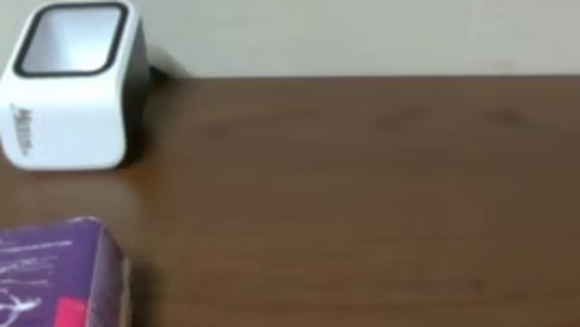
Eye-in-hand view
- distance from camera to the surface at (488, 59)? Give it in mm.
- 599 millimetres.
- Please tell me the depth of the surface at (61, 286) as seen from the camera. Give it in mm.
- 299 millimetres.
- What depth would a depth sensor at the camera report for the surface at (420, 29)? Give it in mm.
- 593 millimetres.
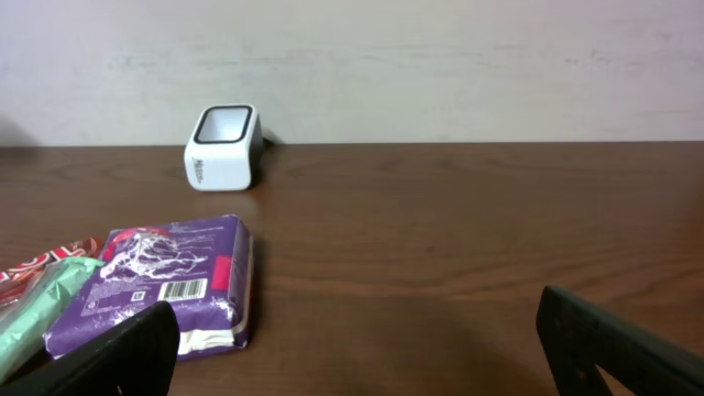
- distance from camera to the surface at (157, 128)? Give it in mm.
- 637 millimetres.
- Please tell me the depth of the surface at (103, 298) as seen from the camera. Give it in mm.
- 255 millimetres.
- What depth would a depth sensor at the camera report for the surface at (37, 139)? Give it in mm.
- 669 millimetres.
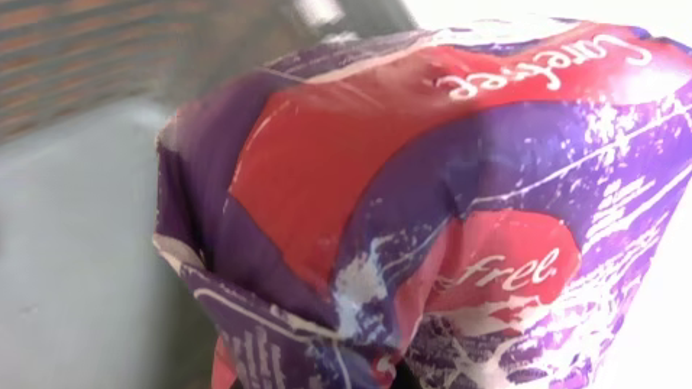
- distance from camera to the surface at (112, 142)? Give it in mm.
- 385 millimetres.
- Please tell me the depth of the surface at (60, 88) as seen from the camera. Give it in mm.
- 303 millimetres.
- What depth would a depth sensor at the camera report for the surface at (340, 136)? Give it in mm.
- 66 millimetres.
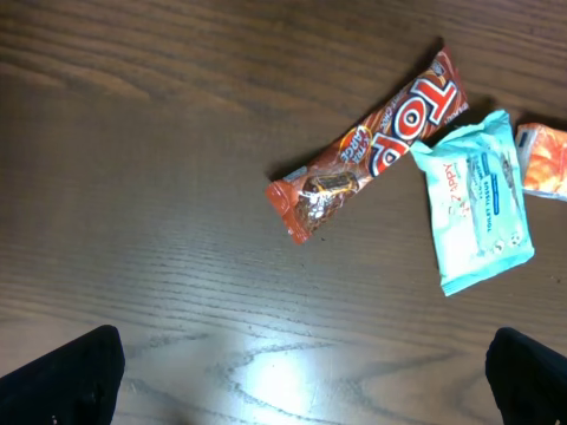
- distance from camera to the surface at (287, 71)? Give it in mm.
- 292 millimetres.
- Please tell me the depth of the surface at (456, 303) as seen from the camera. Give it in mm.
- 325 millimetres.
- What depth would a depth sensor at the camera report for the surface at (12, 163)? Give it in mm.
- 292 millimetres.
